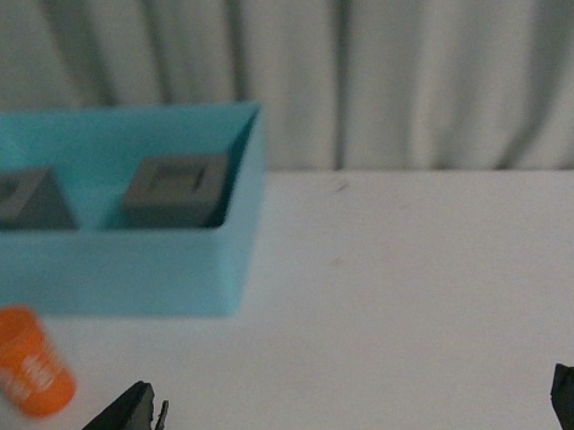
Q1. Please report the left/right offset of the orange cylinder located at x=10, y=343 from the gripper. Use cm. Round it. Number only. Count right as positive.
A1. -20

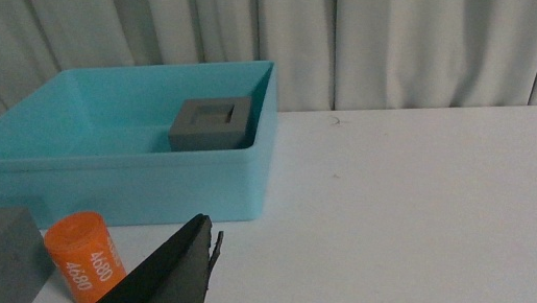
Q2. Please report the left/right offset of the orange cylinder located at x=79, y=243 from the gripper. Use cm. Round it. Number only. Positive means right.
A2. -22

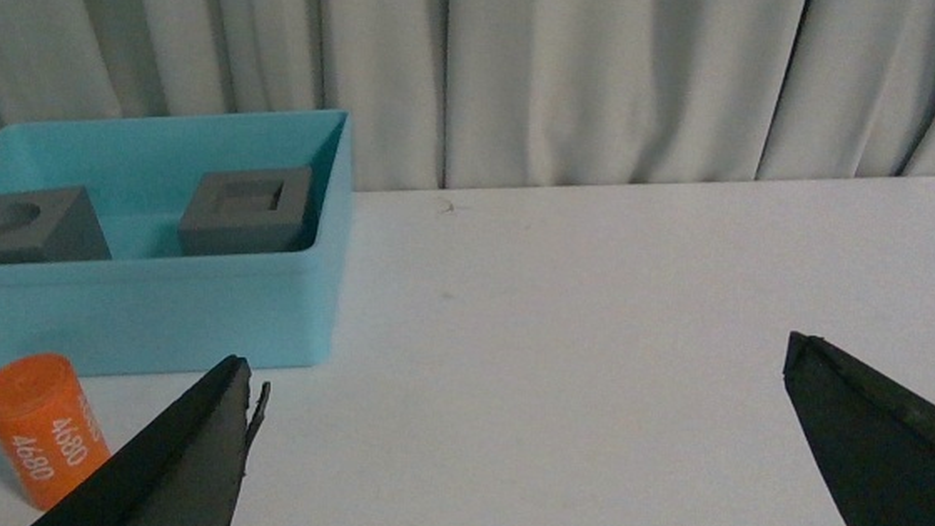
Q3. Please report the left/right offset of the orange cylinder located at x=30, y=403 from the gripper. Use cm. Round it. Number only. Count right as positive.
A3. -22

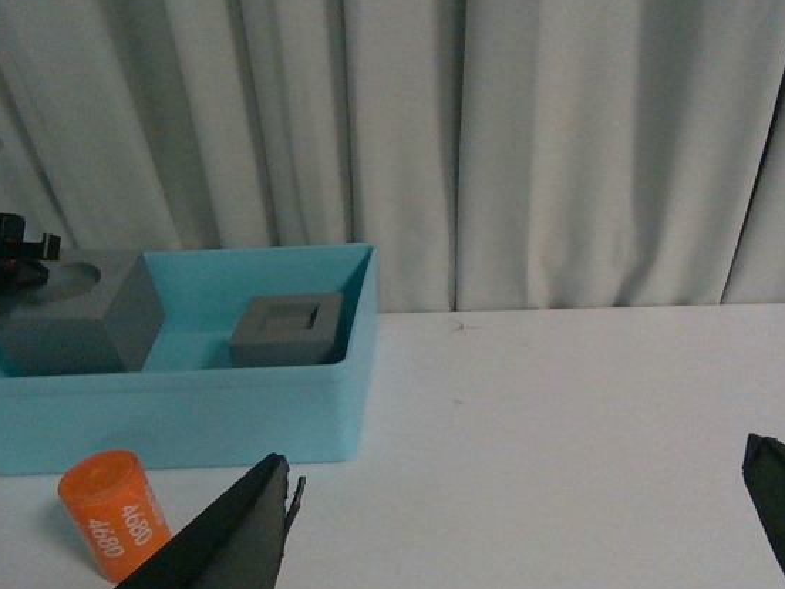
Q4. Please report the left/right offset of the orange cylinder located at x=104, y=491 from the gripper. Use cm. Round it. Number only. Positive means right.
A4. -22

